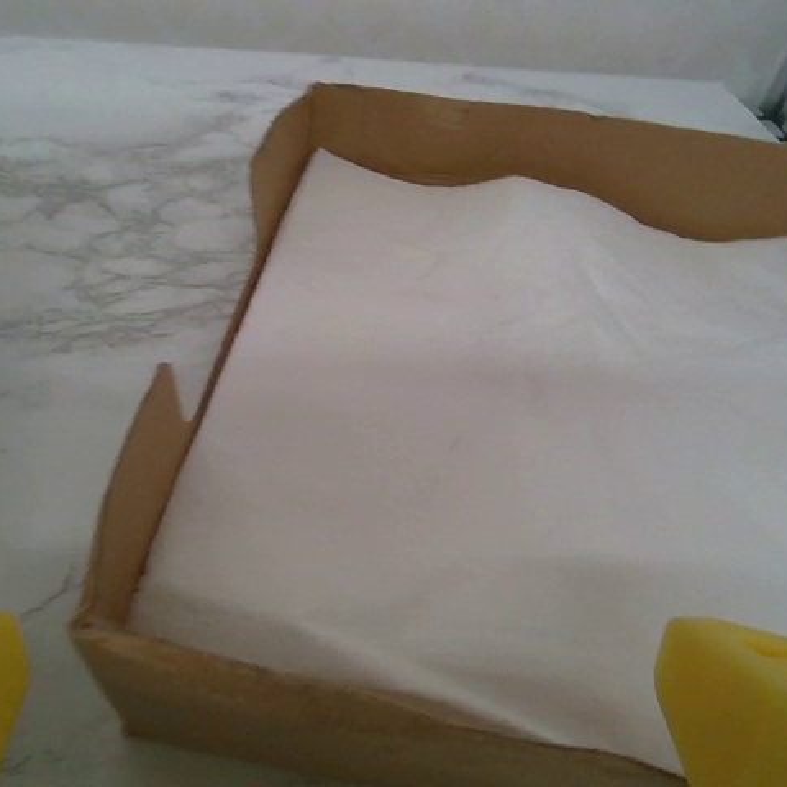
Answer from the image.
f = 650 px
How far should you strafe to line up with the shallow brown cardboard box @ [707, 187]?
Right by 13cm

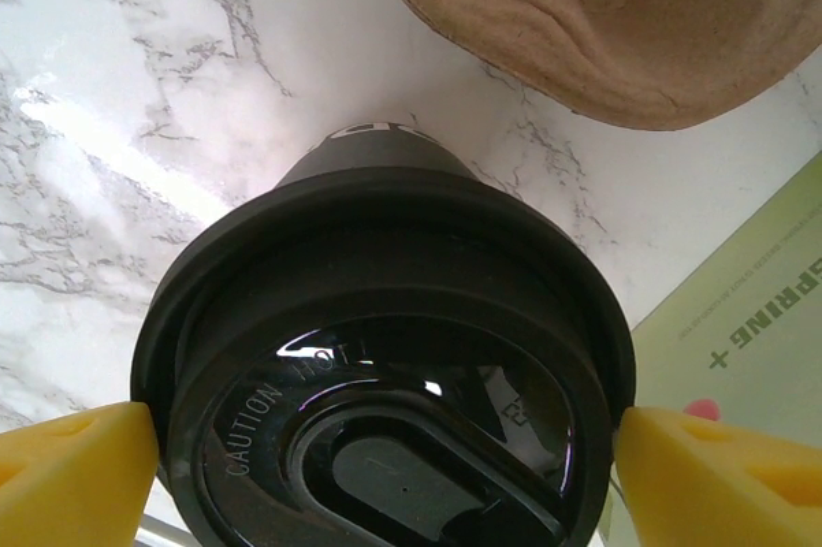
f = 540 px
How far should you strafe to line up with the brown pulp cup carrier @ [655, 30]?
Right by 6cm

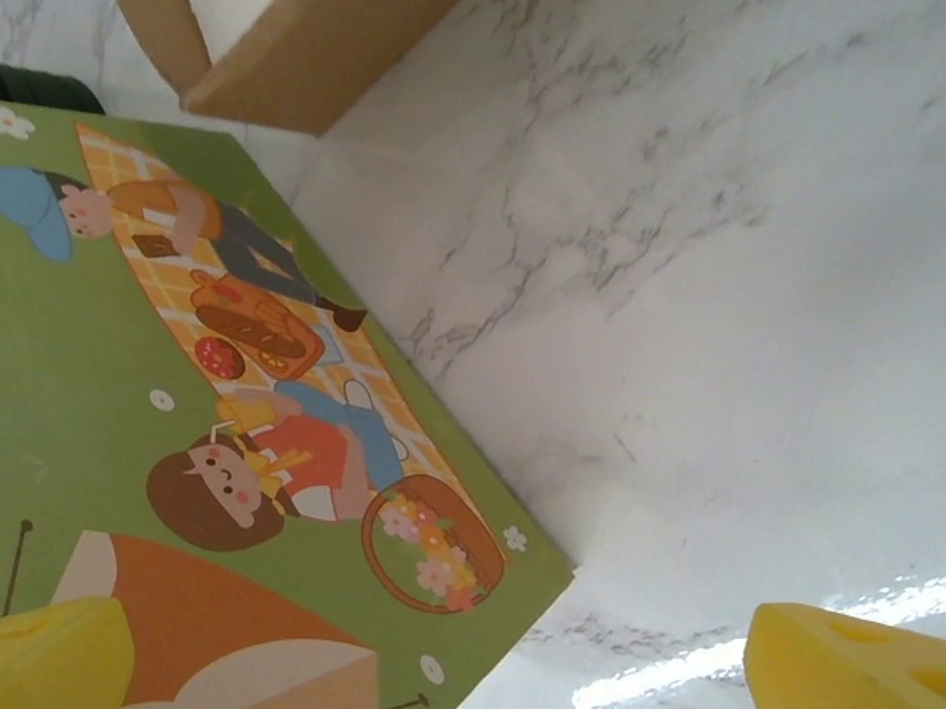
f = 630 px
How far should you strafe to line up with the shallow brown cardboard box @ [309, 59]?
Left by 4cm

